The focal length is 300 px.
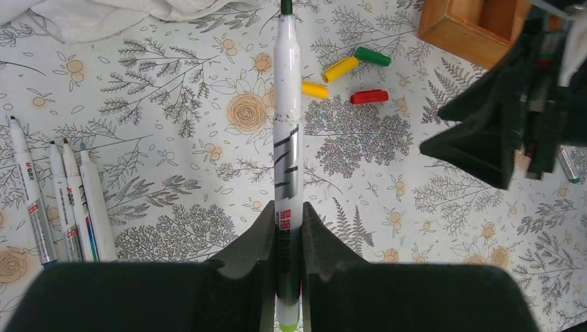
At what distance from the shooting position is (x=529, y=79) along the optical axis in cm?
17.4

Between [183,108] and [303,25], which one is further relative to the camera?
[303,25]

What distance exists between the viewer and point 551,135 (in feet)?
0.618

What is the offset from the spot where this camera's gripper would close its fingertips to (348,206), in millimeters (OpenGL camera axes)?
(60, -21, -172)

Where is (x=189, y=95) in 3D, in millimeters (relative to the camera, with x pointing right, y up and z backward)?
(-102, 70, -287)

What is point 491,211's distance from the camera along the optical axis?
369 mm

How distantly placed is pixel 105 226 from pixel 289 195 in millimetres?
230

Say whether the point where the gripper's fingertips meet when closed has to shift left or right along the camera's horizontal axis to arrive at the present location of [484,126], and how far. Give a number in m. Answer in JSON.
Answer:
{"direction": "right", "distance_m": 0.137}

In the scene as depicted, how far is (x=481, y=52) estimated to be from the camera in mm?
351

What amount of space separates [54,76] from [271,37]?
0.203 meters

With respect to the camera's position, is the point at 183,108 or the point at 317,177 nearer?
the point at 183,108

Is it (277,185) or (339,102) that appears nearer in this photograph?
(277,185)

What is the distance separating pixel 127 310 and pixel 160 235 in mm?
268

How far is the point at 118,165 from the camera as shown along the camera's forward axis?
268 millimetres

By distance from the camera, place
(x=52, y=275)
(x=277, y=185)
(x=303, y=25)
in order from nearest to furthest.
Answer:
(x=52, y=275), (x=277, y=185), (x=303, y=25)

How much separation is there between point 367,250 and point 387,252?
0.024 meters

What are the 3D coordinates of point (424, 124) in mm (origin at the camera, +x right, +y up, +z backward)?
(154, 52, -352)

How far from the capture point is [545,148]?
0.197 meters

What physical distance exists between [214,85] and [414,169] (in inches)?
9.40

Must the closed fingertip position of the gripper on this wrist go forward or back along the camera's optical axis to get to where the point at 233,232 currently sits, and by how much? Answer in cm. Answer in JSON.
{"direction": "forward", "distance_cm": 14.1}

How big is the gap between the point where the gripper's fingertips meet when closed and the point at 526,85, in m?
0.155

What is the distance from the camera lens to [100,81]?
0.268 m

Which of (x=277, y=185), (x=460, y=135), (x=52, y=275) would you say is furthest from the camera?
(x=460, y=135)

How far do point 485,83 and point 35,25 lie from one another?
389 millimetres

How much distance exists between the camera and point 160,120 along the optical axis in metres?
0.279

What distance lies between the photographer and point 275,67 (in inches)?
3.39

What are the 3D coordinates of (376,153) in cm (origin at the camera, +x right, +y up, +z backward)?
(9.2, 1.7, -33.4)
